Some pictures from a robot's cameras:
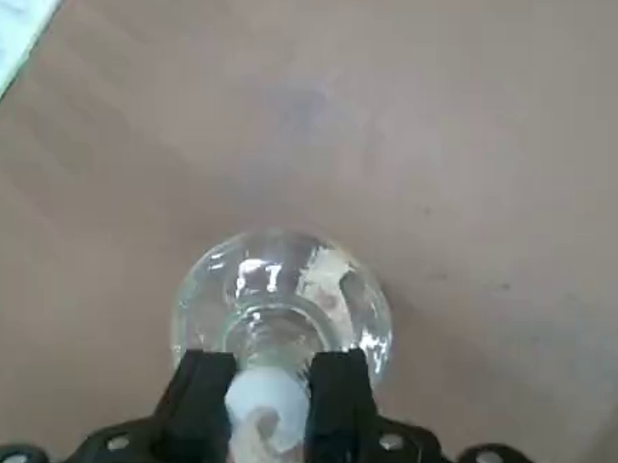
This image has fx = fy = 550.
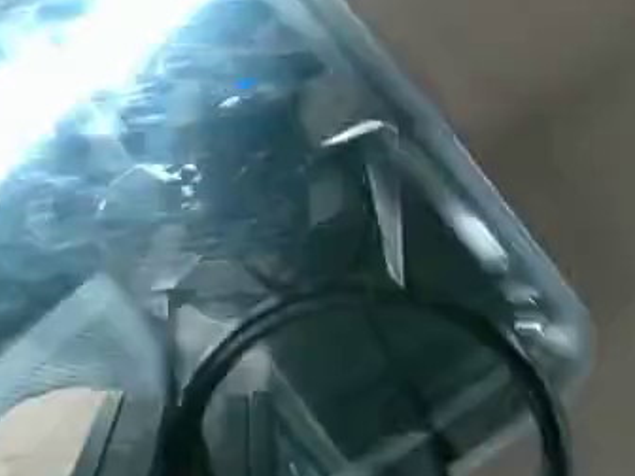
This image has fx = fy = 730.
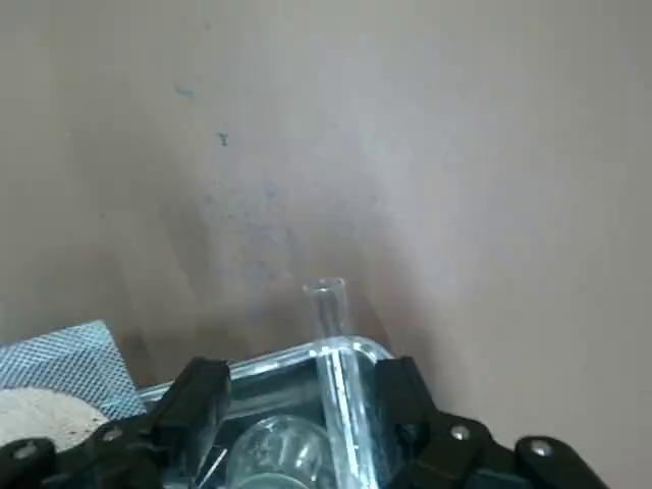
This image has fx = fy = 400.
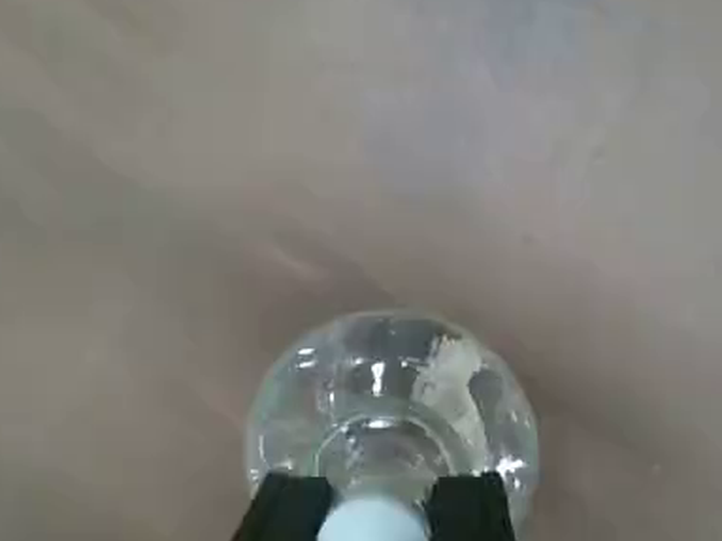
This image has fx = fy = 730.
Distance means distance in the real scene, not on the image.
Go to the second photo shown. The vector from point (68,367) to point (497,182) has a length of 17cm.
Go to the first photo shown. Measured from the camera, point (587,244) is 31cm away.
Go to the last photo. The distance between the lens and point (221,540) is 26cm.
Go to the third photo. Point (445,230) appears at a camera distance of 20cm.
